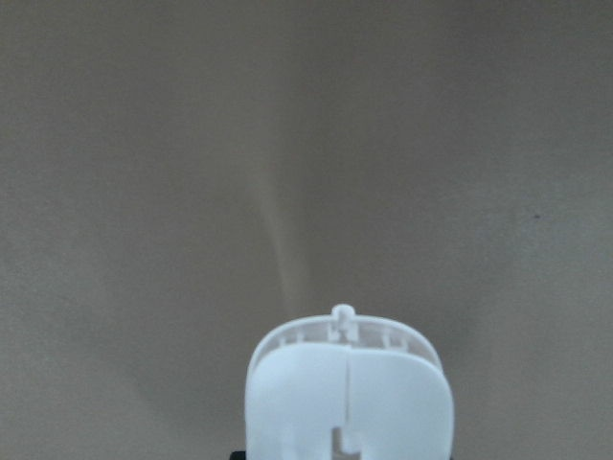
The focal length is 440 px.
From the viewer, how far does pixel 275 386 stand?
0.13 m

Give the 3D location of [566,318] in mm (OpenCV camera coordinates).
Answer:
(117, 39, 200)

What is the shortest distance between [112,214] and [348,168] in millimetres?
85

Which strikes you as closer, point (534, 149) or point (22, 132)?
point (22, 132)

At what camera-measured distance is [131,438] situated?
0.20 meters

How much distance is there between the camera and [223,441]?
0.21 meters

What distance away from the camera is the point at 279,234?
17.1cm

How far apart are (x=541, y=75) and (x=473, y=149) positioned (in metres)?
0.03

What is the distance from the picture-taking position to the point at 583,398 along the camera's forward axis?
0.22 metres

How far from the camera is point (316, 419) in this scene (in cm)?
13.1

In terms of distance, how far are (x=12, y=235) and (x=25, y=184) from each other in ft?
0.07

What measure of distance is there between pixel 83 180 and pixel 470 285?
6.11 inches

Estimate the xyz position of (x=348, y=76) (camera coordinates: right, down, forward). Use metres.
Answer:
(0.014, -0.052, 0.148)

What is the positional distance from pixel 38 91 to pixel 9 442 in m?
0.15

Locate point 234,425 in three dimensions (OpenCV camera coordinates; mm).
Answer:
(-34, 90, 207)

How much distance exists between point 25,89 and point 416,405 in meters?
0.16

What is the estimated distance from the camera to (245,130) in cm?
15.2

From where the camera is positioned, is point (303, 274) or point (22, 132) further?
point (303, 274)

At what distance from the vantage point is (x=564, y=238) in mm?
186

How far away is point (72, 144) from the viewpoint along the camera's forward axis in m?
0.14

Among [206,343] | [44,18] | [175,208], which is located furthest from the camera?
[206,343]

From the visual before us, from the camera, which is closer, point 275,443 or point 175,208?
point 275,443

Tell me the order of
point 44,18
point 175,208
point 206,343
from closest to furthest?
point 44,18
point 175,208
point 206,343
